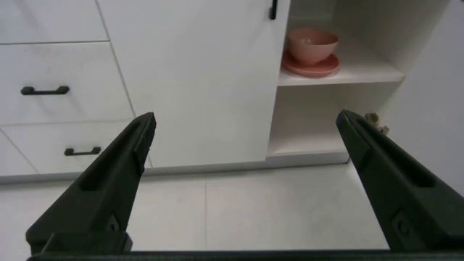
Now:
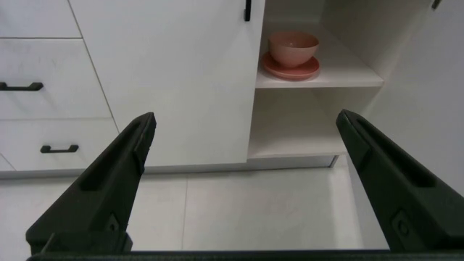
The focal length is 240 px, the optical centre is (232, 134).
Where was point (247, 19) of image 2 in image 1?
[273, 18]
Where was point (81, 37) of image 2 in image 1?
[108, 39]
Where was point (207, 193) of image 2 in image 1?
[227, 193]
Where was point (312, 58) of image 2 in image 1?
[331, 55]
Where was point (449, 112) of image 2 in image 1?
out of view
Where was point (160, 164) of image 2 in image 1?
[178, 165]
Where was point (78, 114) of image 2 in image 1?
[102, 117]
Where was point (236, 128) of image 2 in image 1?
[257, 127]
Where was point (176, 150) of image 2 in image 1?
[197, 150]
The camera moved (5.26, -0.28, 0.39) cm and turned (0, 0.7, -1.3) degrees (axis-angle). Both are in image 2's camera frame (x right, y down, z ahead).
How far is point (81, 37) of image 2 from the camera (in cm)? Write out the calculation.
Same point in image 1: (108, 39)
Lens distortion: small
Corrected for the turn = (108, 39) rotated by (0, -0.7, 1.3) degrees = (106, 36)
Parallax in x = 106 - 81 = 25 px
Pixels from centre = 106 - 232 = -126 px
Depth = (focal length × move right - pixels from centre × move ahead) / parallax = (240 × 5.26 - (-126) × 0.39) / 25 = (1262.4 - (-49.14)) / 25 = 1311.54 / 25 = 52.5 cm
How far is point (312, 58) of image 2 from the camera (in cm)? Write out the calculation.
Same point in image 1: (331, 55)
Lens distortion: small
Corrected for the turn = (331, 55) rotated by (0, -0.7, 1.3) degrees = (329, 58)
Parallax in x = 329 - 312 = 17 px
Pixels from centre = 329 - 232 = 97 px
Depth = (focal length × move right - pixels from centre × move ahead) / parallax = (240 × 5.26 - 97 × 0.39) / 17 = (1262.4 - 37.83) / 17 = 1224.57 / 17 = 72.0 cm
